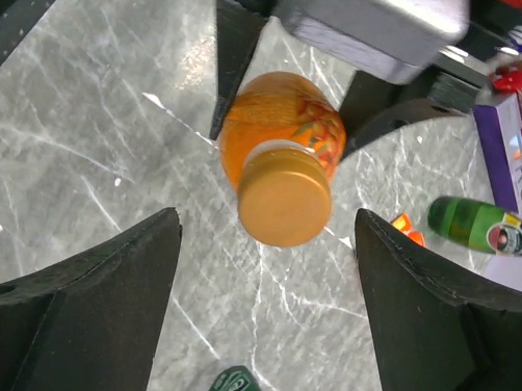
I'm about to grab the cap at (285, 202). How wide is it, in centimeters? approximately 3.8 cm
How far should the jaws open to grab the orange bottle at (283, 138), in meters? approximately 0.057 m
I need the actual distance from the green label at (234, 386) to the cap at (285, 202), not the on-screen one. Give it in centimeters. approximately 33.4 cm
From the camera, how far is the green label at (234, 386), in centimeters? approximately 42.0 cm
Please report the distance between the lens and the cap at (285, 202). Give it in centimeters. approximately 16.6 cm
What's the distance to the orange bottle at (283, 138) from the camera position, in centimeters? approximately 18.6 cm
